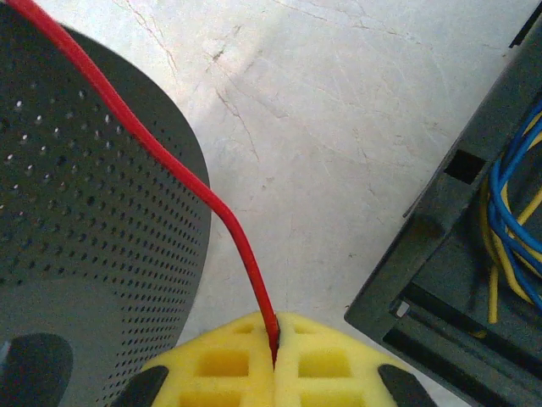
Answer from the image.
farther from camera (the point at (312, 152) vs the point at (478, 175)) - the point at (312, 152)
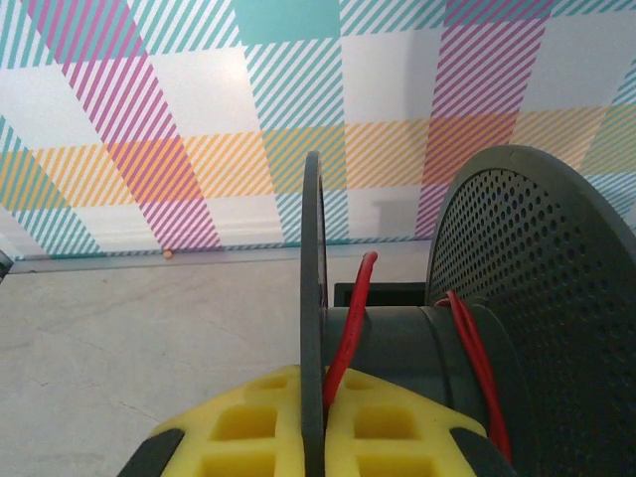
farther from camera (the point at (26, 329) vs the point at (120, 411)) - the point at (26, 329)
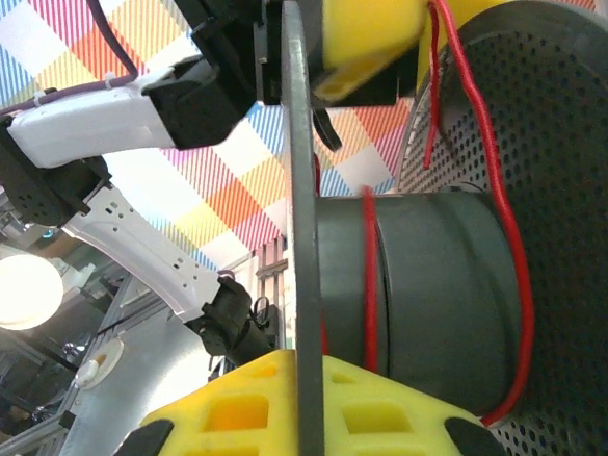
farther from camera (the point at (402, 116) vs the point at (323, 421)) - the point at (402, 116)
